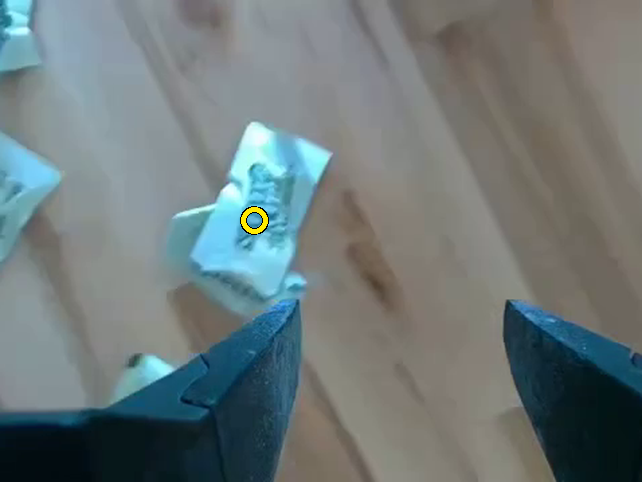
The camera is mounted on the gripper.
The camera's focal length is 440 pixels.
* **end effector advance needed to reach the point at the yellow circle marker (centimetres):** 6.0
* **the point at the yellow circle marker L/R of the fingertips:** left
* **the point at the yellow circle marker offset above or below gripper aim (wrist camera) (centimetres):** 0.6 up
